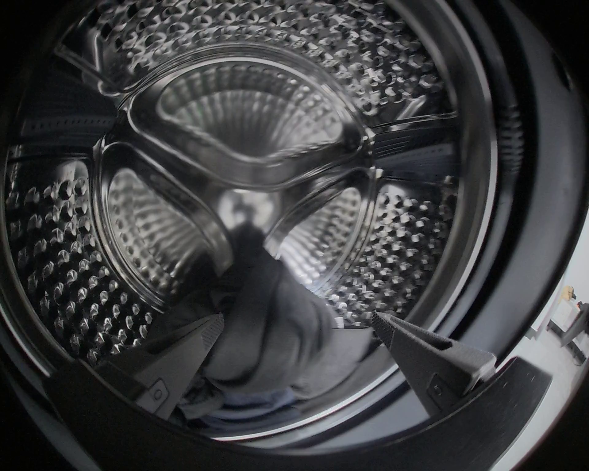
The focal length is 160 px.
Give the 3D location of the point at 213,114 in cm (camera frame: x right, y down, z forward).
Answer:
(-10.6, -16.0, 16.5)

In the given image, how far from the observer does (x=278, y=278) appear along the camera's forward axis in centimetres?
15.6

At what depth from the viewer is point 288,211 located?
0.754 ft

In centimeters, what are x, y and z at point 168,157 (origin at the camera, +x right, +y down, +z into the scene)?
(-15.9, -10.0, 15.9)

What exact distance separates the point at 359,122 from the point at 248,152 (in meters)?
0.199

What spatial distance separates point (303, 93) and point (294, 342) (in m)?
0.342

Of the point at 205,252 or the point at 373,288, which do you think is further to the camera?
the point at 373,288

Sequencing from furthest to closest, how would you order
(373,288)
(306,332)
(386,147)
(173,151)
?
(373,288) > (386,147) > (173,151) > (306,332)

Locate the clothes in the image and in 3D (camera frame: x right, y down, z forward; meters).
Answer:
[277, 331], at (-0.014, 0.082, 0.124)

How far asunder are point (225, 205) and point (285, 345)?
6.83 inches

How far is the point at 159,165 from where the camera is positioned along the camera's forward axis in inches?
6.26

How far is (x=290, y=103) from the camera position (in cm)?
20.8

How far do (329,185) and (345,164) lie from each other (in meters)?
0.050

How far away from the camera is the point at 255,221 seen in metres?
0.214

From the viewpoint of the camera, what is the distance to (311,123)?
22.3cm

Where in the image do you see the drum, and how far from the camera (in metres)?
(244, 154), 0.187 metres

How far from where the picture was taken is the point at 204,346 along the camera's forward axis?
0.071 meters

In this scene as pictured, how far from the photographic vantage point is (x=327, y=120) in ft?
0.751

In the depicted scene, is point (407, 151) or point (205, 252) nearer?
point (407, 151)
